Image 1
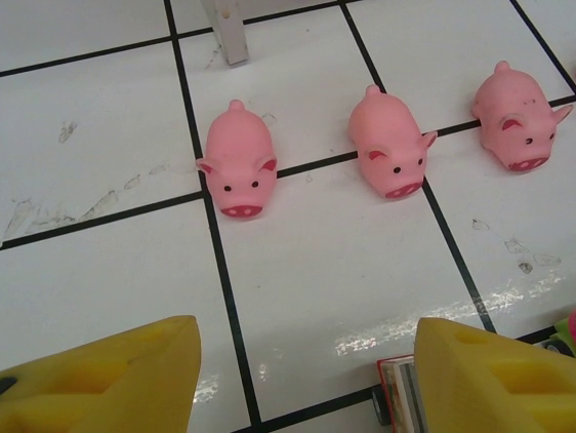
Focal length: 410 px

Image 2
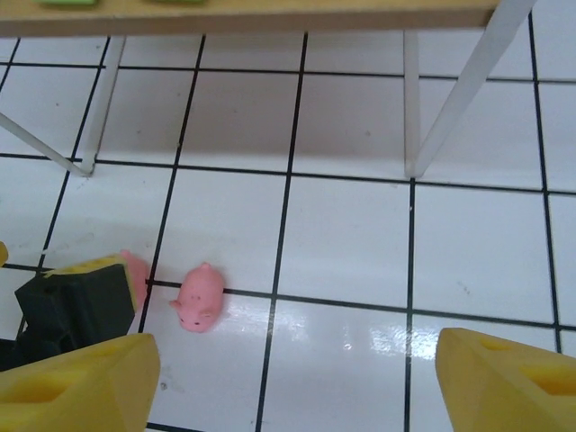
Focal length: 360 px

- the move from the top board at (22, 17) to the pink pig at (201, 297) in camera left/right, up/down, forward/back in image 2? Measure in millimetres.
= right 55, then down 143, then forward 95
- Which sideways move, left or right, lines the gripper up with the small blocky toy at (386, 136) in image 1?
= right
